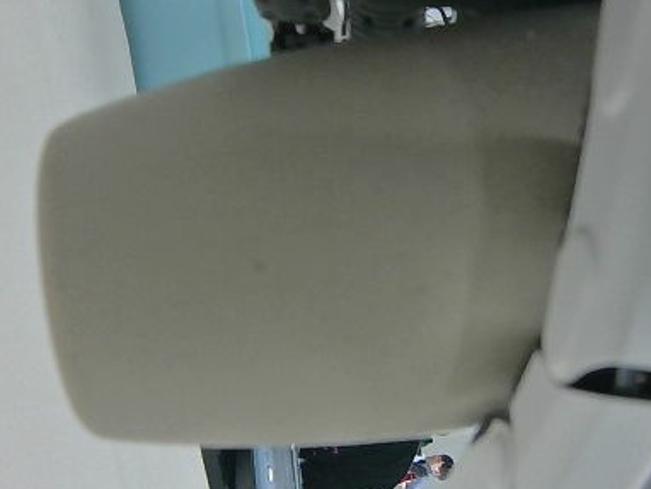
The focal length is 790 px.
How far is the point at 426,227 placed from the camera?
0.12 meters

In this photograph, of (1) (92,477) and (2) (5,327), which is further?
(1) (92,477)

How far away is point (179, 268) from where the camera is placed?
0.417 feet

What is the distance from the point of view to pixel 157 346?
0.421ft

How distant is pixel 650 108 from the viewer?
0.09m

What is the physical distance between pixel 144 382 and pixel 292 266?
0.03m

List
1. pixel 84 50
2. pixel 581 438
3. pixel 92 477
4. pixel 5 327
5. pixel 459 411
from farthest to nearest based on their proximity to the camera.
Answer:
pixel 84 50 → pixel 92 477 → pixel 5 327 → pixel 459 411 → pixel 581 438

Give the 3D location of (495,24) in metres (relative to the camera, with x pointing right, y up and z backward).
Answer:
(0.029, 0.038, -0.131)

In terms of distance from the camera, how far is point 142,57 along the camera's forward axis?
1.928 feet

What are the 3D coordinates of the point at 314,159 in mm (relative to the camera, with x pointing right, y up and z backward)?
(-2, 14, -126)

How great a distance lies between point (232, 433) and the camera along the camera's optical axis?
0.14 m

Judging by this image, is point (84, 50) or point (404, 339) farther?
point (84, 50)

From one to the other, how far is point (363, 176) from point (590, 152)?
0.123 feet

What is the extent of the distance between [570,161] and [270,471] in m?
0.72

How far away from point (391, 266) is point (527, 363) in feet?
0.09

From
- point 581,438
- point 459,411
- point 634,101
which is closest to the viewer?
point 634,101

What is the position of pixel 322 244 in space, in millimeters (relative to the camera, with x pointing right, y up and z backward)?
(0, 0, -123)

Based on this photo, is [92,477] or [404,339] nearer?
[404,339]

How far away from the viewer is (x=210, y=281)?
0.13 m

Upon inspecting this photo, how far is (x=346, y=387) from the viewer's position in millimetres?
128

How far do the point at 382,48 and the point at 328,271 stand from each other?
4.2cm

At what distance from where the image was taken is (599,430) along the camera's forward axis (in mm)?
109
